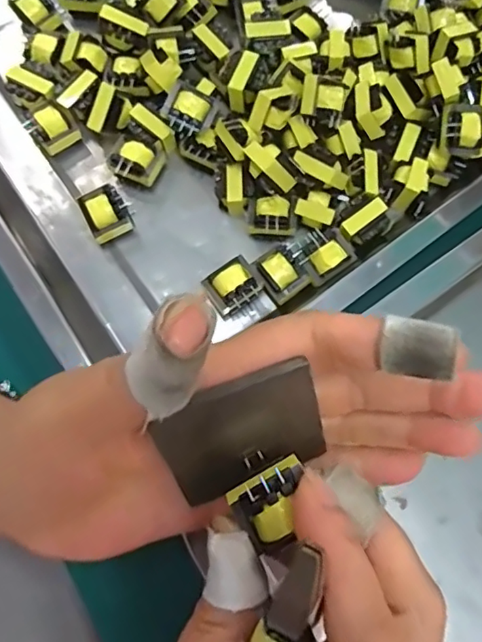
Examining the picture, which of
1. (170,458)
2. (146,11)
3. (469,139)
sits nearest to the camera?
(170,458)

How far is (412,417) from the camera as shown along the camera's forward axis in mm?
174

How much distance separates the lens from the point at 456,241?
0.823 feet

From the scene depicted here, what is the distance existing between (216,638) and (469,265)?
0.616ft

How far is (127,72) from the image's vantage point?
0.897 ft

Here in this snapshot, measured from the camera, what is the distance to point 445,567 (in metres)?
0.242

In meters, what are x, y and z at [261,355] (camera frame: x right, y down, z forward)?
(0.007, 0.009, 0.157)

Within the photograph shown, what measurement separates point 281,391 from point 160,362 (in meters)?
0.050

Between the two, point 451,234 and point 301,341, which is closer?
point 301,341

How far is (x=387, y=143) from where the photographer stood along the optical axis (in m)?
0.260

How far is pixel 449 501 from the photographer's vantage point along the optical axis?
247 mm

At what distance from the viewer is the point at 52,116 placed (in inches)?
10.55

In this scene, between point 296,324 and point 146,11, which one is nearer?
point 296,324

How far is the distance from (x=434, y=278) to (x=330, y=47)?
0.138 m

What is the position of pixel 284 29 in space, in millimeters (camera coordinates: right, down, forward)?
(24, -157, 265)

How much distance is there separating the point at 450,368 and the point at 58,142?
0.224 m

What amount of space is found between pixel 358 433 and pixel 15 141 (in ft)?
0.759

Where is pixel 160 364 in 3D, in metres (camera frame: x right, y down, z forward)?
(-0.017, 0.008, 0.122)

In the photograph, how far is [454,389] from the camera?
165 mm

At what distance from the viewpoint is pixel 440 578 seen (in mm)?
241

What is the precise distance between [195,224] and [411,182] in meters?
0.112

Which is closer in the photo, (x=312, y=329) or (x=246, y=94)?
(x=312, y=329)

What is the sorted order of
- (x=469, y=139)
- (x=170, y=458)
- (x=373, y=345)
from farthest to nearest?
(x=469, y=139) > (x=170, y=458) > (x=373, y=345)
